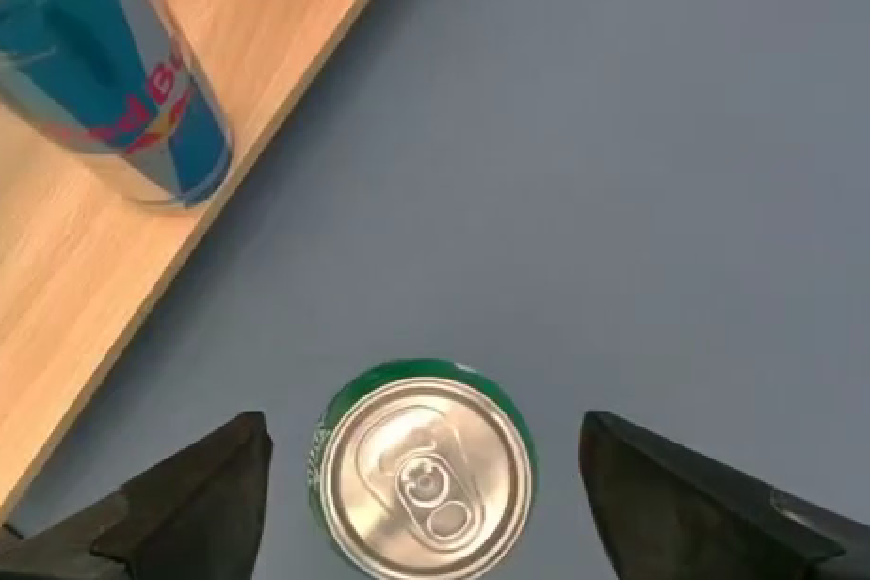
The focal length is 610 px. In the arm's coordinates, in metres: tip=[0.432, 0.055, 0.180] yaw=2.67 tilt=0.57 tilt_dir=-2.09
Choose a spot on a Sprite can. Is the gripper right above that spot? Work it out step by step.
Sprite can: at (430, 484)
Where the gripper would land: (406, 452)
Offset right in the picture ≈ 0.005 m
Offset up in the picture ≈ -0.008 m
Picture right, in the arm's axes = (cos(yaw), sin(yaw)) = (cos(2.67), sin(2.67)) = (-0.891, 0.454)
Picture up, in the arm's axes = (-sin(yaw), cos(yaw)) = (-0.454, -0.891)
Move = offset right × picture right + offset up × picture up = 0.005 × (-0.891, 0.454) + (-0.008) × (-0.454, -0.891) = (-0.001, 0.009) m
Target = tip + move = (0.432, 0.055) + (-0.001, 0.009) = (0.431, 0.064) m
Distance to move = √((-0.001)² + 0.009²) = 0.009 m
Lined up (within 0.02 m)? 0.009 < 0.02, so yes
